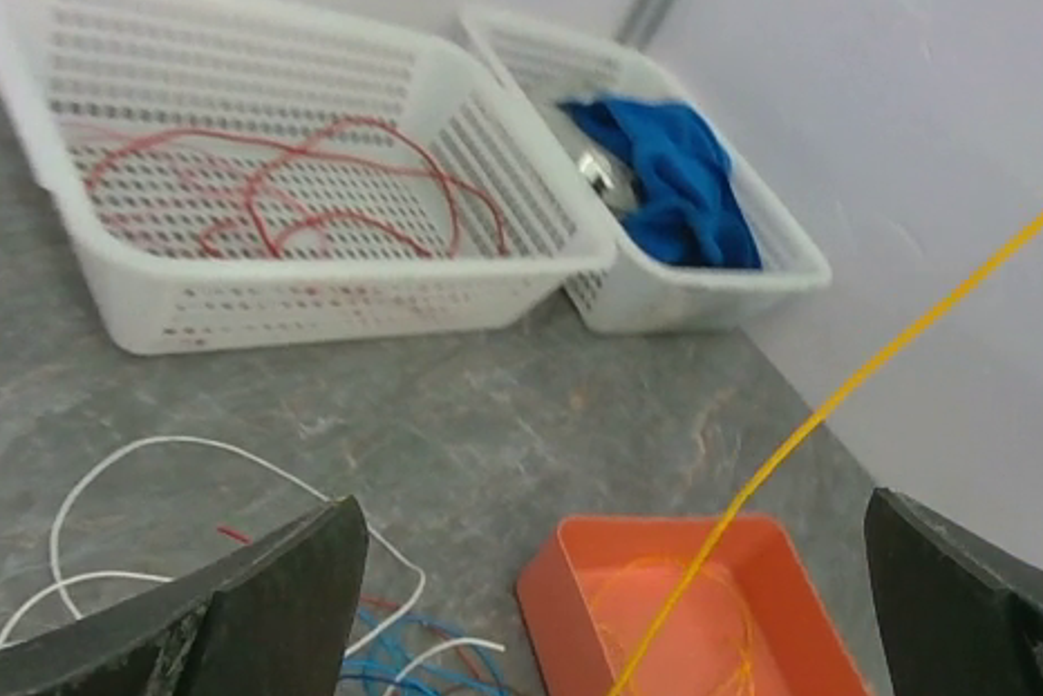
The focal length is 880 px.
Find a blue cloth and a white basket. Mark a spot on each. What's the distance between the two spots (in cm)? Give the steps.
Blue cloth: pixel (688, 224), depth ≈ 73.3 cm
White basket: pixel (97, 48), depth ≈ 54.3 cm
Difference across the image ≈ 39.0 cm
Depth difference = 73.3 − 54.3 = 19.0 cm
Straight-line distance = √(difference across the image² + depth difference²) = √(39.0² + 19.0²) = 43.4 cm
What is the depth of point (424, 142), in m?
0.72
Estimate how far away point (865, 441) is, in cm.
85.8
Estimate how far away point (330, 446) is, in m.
0.51
